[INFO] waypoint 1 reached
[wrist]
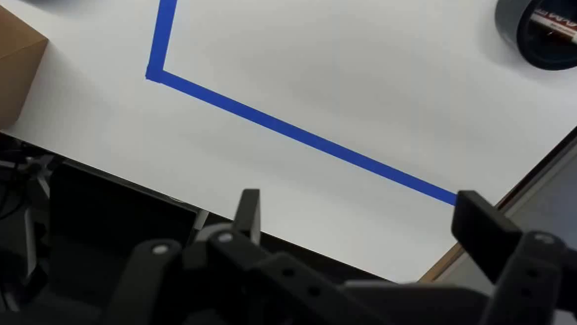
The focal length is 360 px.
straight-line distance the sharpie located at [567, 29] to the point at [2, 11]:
0.722 m
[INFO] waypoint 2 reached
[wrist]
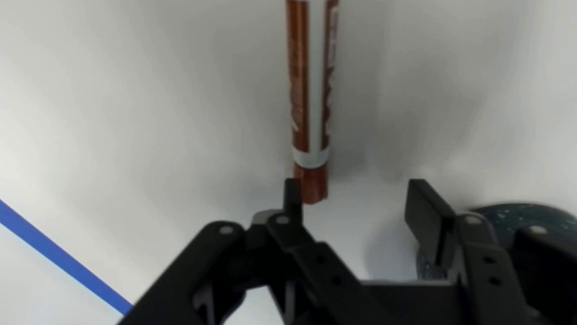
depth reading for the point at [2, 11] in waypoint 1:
0.516 m
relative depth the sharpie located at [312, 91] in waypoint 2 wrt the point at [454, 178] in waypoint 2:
-0.034 m
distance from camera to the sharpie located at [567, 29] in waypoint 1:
0.385 m
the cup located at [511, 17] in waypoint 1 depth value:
0.406 m
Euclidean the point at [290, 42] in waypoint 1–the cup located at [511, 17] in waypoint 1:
0.272 m
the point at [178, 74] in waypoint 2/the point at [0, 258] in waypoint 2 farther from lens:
the point at [0, 258] in waypoint 2
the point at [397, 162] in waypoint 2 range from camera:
0.174 m
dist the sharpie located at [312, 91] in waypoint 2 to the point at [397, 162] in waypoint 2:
0.060 m
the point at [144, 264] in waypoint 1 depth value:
0.100 m
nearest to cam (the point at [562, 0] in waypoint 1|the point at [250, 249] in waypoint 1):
the point at [250, 249] in waypoint 1
